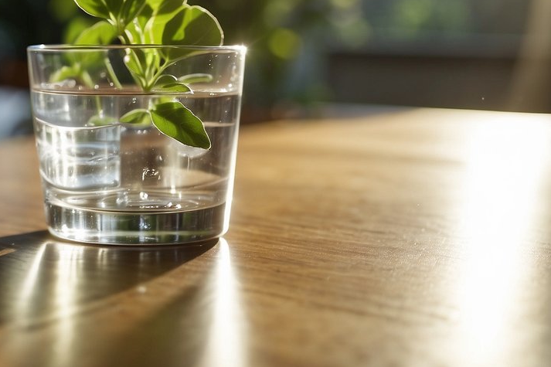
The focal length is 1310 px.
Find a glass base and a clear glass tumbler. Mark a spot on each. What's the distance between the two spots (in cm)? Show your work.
Glass base: pixel (137, 225), depth ≈ 50.6 cm
Clear glass tumbler: pixel (130, 148), depth ≈ 51.4 cm
Gap across the image ≈ 3.0 cm
Depth gap = 51.4 - 50.6 = 0.8 cm
Distance = √(gap across the image² + depth gap²) = √(3.0² + 0.8²) = 3.1 cm
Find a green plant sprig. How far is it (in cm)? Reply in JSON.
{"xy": [146, 39], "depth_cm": 52.0}
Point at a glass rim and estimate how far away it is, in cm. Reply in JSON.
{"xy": [133, 46], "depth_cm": 49.4}
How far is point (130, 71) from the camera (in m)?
0.51
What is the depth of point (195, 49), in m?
0.50
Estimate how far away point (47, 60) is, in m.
0.52
